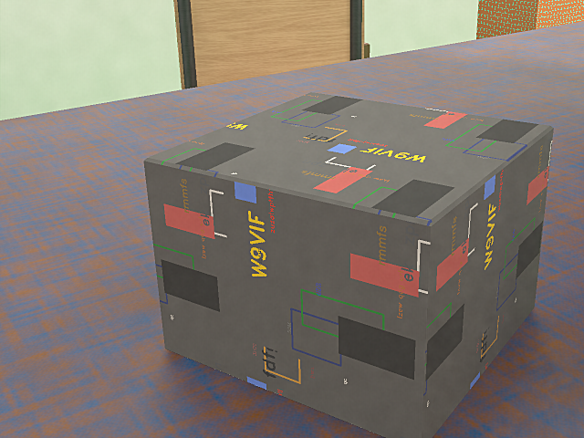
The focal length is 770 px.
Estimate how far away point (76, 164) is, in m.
0.394
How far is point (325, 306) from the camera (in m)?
0.189
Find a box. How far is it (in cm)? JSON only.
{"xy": [351, 253], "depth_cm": 17.8}
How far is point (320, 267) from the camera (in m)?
0.185
